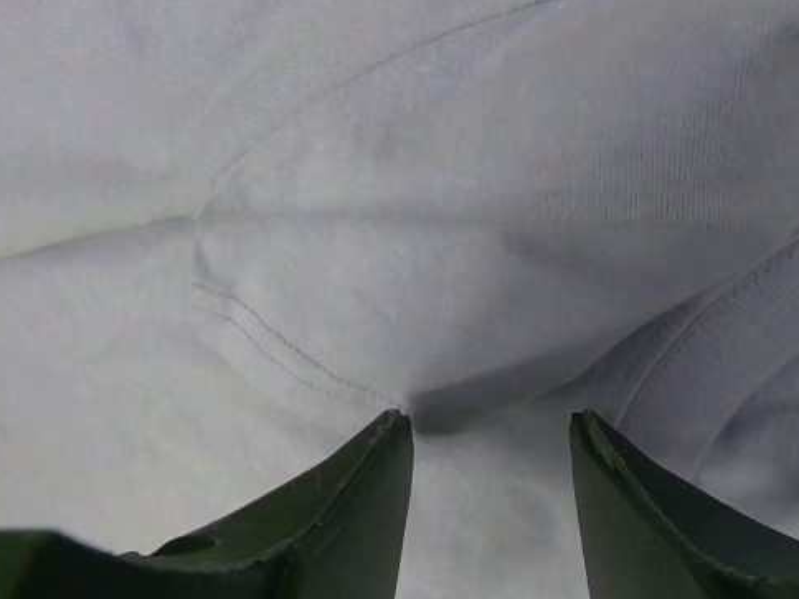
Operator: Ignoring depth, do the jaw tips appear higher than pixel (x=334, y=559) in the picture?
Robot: yes
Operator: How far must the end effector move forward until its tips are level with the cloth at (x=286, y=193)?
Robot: 4.4 cm
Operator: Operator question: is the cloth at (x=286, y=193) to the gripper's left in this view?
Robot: yes
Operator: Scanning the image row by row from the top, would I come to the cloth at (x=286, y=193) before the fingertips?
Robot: yes
